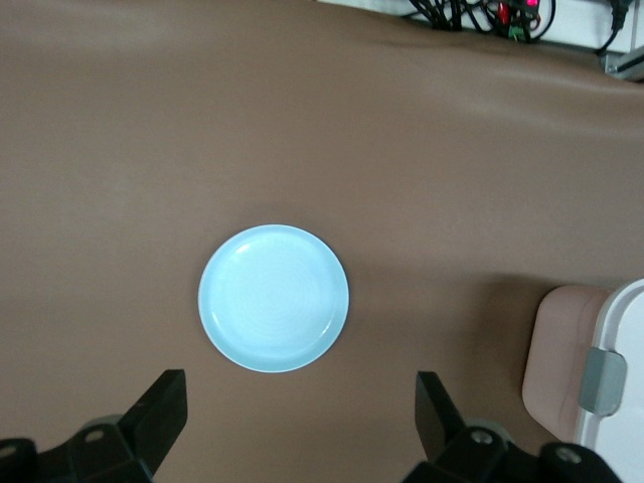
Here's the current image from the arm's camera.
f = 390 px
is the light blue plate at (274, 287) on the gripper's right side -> no
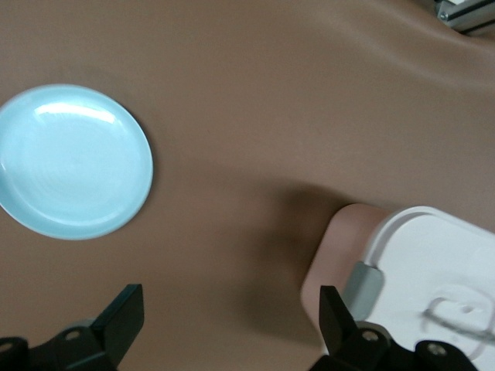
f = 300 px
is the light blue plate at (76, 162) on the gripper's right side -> no
